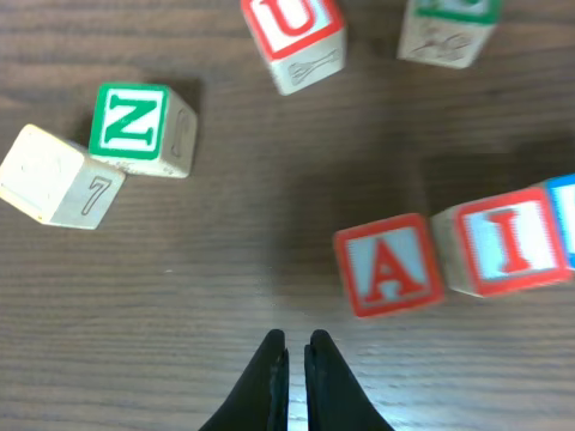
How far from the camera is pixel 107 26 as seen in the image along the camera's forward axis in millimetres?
187

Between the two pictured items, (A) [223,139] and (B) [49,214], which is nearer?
(B) [49,214]

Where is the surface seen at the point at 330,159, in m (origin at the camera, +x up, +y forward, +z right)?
(0.023, 0.164, 0.018)

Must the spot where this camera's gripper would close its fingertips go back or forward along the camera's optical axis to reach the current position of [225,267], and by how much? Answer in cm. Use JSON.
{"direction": "forward", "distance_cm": 7.1}

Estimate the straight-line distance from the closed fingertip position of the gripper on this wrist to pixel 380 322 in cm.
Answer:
7.0

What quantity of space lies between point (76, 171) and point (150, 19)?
8.6cm

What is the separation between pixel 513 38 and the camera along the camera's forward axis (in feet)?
0.521

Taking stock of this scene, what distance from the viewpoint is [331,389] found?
0.222 ft

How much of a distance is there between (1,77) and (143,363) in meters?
0.155

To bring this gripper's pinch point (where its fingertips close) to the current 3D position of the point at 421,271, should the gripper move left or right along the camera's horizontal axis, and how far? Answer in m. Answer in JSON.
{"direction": "right", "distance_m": 0.043}

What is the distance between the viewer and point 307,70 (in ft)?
0.510

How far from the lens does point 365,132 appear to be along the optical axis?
6.43 inches

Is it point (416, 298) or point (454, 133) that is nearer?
point (416, 298)

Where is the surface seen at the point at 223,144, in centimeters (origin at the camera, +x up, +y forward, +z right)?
(3.1, 17.2, -2.8)

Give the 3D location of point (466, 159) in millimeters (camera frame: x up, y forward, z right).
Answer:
(23, 156, 73)

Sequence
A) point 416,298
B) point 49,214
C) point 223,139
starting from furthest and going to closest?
point 223,139 > point 49,214 > point 416,298

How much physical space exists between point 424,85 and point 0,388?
22.9 cm

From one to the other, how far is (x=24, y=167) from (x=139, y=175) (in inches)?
1.70

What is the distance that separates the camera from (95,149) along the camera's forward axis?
0.481 ft

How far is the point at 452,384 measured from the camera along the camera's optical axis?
0.148 m

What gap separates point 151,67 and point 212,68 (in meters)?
0.030

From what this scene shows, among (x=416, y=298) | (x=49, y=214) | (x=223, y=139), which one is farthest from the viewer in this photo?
(x=223, y=139)

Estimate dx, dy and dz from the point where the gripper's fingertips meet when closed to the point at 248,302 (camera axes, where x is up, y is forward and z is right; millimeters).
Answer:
(-2, 68, -17)

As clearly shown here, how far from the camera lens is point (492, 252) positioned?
0.401 feet

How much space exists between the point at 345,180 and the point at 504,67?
0.080m

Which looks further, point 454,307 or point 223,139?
point 223,139

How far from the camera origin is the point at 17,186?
149 millimetres
